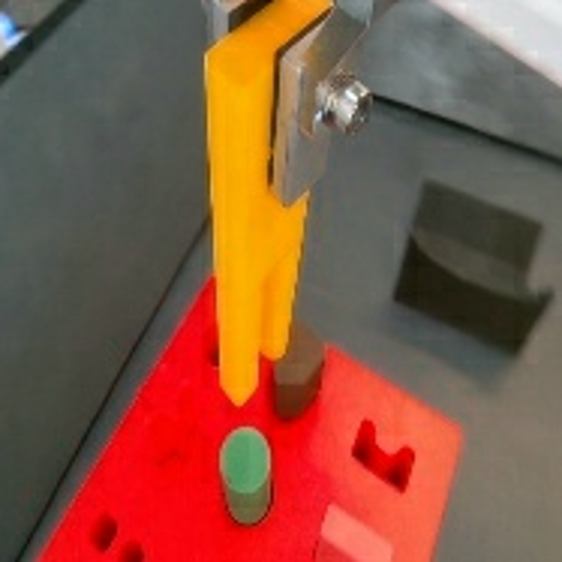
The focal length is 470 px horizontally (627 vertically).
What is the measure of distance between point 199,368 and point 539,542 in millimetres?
283

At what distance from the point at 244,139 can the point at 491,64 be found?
55.4 centimetres

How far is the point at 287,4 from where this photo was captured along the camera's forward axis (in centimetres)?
13.0

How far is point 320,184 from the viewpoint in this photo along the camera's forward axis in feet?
1.832

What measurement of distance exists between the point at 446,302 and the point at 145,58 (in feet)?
1.162

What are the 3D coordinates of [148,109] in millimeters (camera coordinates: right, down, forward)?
(-139, -135, 478)

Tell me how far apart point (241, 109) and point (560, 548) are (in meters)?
0.394

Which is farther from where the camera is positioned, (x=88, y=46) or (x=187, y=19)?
(x=187, y=19)

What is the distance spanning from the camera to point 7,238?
1.216ft

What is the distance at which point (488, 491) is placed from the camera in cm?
40.3

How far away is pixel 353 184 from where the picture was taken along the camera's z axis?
0.559 meters

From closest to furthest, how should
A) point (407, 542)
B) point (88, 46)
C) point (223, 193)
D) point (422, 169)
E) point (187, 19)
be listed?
point (223, 193), point (407, 542), point (88, 46), point (187, 19), point (422, 169)

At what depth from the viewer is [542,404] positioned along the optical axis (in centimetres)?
44.0

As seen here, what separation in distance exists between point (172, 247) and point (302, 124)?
384 millimetres

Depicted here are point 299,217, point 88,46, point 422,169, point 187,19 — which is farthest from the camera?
point 422,169

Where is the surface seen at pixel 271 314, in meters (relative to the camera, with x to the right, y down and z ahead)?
(-0.004, 0.011, 0.221)

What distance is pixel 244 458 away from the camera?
1.002ft

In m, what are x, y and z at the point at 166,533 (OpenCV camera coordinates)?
(-0.080, 0.133, 0.331)

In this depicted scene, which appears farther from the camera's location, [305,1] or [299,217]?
[299,217]

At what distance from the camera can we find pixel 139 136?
46.7 centimetres

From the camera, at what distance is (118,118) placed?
45.2cm

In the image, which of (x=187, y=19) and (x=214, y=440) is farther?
(x=187, y=19)

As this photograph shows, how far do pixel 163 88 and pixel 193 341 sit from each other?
22.1cm
